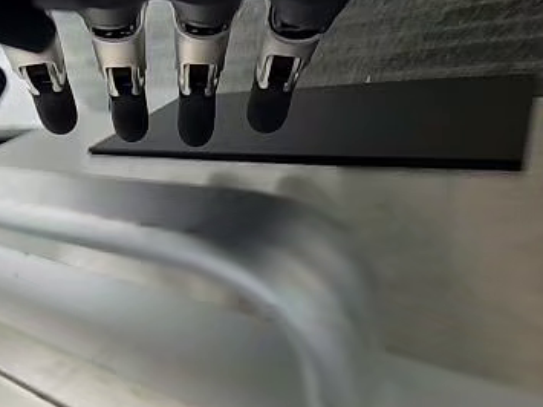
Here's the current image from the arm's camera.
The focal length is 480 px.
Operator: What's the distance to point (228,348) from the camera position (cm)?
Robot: 11.9
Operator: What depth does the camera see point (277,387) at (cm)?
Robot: 10.9
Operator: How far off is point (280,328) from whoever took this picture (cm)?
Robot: 11.8
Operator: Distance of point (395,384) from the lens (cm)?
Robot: 10.7
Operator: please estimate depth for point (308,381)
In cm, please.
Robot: 10.5
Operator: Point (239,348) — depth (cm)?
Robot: 11.9
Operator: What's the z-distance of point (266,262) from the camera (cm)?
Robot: 10.9
